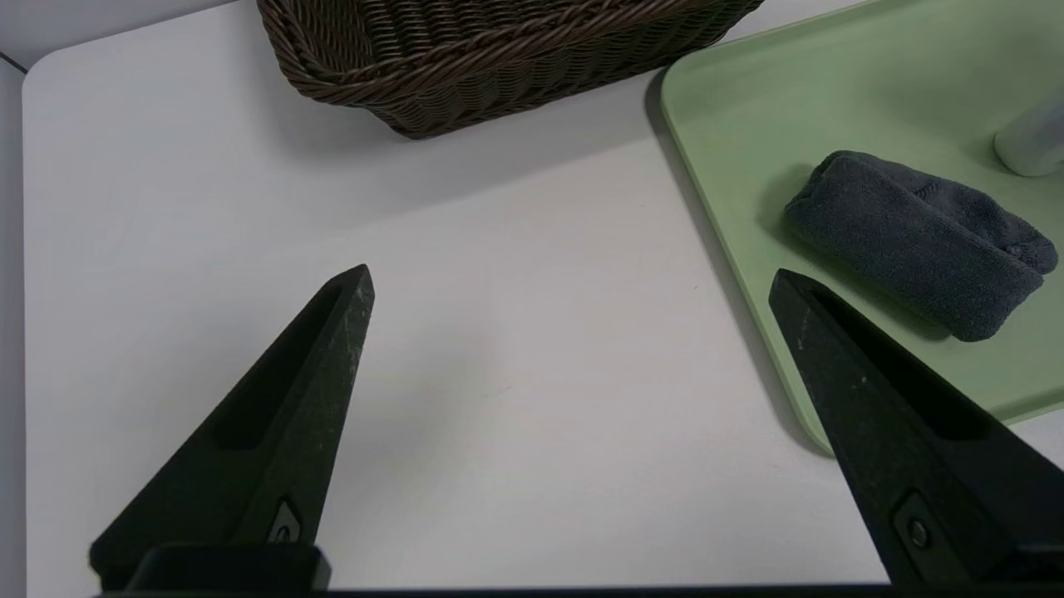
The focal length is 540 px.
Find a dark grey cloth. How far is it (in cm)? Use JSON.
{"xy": [914, 229], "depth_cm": 26.6}
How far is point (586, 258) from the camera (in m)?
0.328
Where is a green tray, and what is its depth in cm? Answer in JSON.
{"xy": [892, 80], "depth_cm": 34.9}
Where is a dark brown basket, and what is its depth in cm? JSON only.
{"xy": [445, 63], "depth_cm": 25.3}
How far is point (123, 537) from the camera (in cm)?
6.1
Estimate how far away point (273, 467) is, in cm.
7.3
